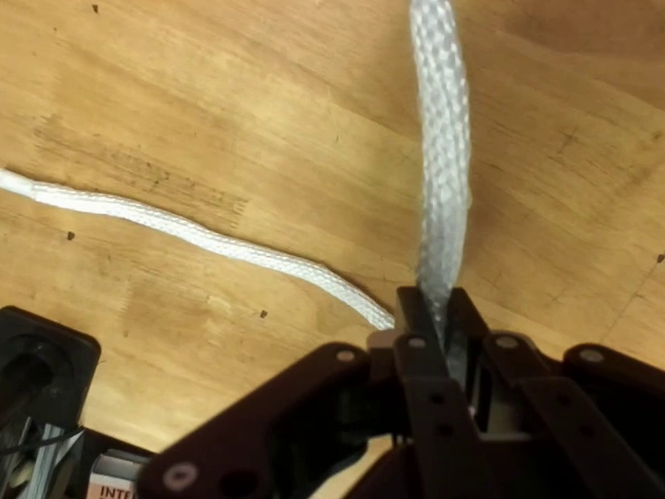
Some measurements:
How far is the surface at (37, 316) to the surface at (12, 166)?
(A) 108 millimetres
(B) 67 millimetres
A
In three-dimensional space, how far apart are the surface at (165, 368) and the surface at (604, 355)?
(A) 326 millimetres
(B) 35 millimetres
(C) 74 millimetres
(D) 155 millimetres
A
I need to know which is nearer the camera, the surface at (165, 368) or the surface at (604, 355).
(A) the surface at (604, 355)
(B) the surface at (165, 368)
A
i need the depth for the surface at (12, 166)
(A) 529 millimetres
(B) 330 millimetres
B
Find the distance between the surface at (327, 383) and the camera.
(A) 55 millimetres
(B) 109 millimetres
B
